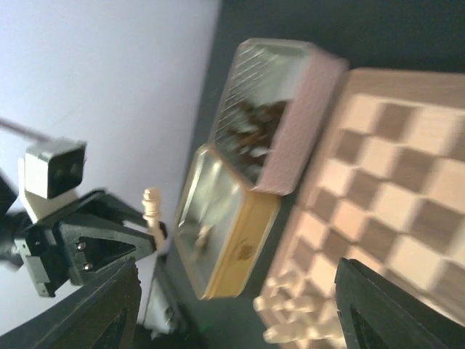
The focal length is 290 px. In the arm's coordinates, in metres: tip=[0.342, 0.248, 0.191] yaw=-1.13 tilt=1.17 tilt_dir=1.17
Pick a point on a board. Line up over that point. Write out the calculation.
Board: pixel (381, 200)
Spot straight below the gripper: (457, 269)
Error right in the picture ≈ -0.041 m
Error up in the picture ≈ 0.052 m
Picture right, in the arm's axes = (cos(yaw), sin(yaw)) = (cos(-1.13), sin(-1.13)) = (0.427, -0.904)
Picture up, in the arm's axes = (-sin(yaw), cos(yaw)) = (0.904, 0.427)
Move = error right × picture right + error up × picture up = -0.041 × (0.427, -0.904) + 0.052 × (0.904, 0.427) = (0.030, 0.059) m
Goal = tip + move = (0.342, 0.248) + (0.030, 0.059) = (0.372, 0.307) m
Distance to move = √(0.030² + 0.059²) = 0.066 m
Lined up to begin with (within 0.02 m)? 0.066 ≥ 0.02, so no
